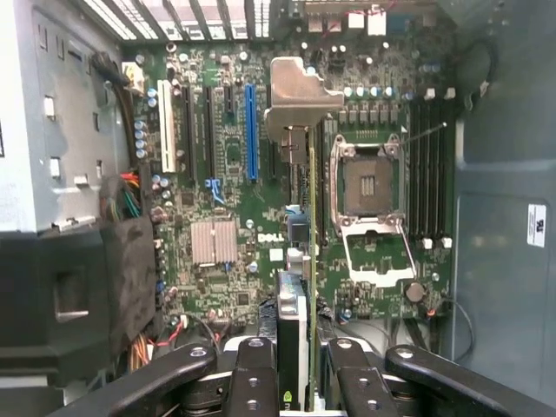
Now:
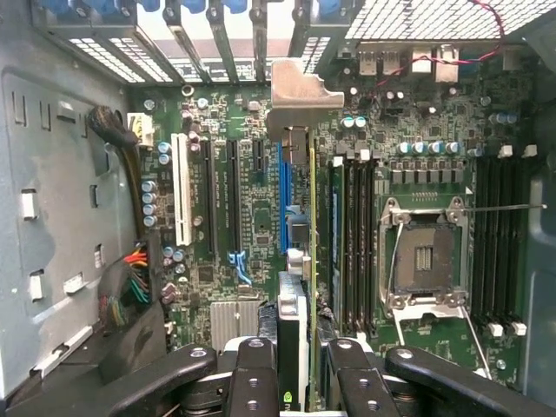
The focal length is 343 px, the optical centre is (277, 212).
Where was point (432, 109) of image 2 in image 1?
[369, 60]
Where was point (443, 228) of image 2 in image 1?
[383, 160]
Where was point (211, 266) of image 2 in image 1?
[192, 192]
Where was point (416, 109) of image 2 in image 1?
[358, 62]
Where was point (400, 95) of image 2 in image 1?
[342, 48]
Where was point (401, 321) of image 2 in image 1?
[349, 237]
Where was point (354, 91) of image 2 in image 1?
[304, 46]
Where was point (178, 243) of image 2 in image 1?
[164, 170]
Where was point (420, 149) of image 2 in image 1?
[361, 94]
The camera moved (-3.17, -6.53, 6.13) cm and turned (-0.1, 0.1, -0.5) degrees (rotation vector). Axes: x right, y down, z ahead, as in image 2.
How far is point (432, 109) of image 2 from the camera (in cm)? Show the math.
Same point in image 1: (369, 60)
Lens distortion: small
Without the rotation = (369, 60) rotated by (0.1, -0.1, 0.5) degrees = (370, 60)
Parallax in x = 370 - 432 = -62 px
Pixels from centre = 370 - 277 = 93 px
Depth = (focal length · move right - pixels from centre · move ahead) / parallax = (343 · (-3.17) - 93 · 6.13) / (-62) = (-1087.31 - 570.09) / (-62) = -1657.4 / (-62) = 26.7 cm
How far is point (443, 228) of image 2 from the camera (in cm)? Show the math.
Same point in image 1: (383, 160)
Lens distortion: small
Without the rotation = (383, 160) rotated by (0.1, -0.1, 0.5) degrees = (383, 160)
Parallax in y = 160 - 228 = -68 px
Pixels from centre = 160 - 212 = -52 px
Depth = (focal length · move down - pixels from centre · move ahead) / parallax = (343 · (-6.53) - (-52) · 6.13) / (-68) = (-2239.79 - (-318.76)) / (-68) = -1921.03 / (-68) = 28.3 cm
